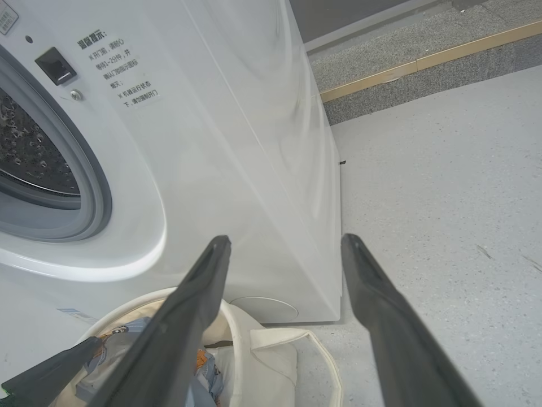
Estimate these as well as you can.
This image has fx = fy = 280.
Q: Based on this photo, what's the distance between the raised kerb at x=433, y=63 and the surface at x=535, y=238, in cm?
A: 54.7 centimetres
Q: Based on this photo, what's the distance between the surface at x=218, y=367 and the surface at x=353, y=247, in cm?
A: 41.8 centimetres
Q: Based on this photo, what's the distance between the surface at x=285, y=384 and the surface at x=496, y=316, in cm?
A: 31.9 centimetres
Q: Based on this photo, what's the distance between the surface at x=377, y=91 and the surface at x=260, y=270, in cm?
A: 71.0 centimetres
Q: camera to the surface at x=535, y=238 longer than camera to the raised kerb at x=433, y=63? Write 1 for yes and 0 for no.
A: 0
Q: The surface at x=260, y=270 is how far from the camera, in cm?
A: 35.4 centimetres
